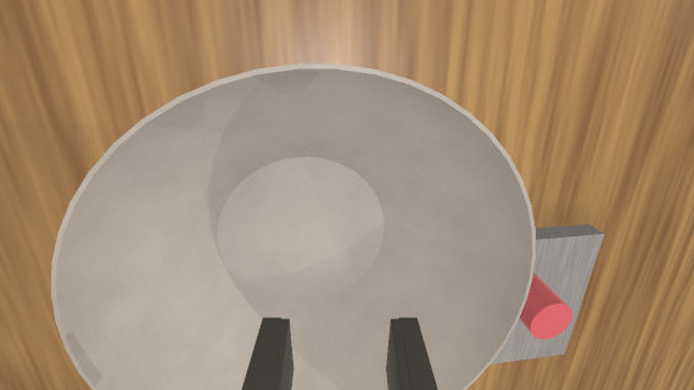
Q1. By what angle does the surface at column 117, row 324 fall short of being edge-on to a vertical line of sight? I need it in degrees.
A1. about 35 degrees

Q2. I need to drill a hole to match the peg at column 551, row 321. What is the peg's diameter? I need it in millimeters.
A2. about 23 millimeters

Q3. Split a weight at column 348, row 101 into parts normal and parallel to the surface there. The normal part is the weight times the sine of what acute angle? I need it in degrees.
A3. about 38 degrees

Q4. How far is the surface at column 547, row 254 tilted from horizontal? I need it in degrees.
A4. about 0 degrees

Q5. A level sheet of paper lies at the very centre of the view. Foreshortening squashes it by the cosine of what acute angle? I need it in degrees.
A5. about 26 degrees

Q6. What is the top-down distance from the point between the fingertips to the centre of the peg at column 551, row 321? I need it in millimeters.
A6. about 129 millimeters

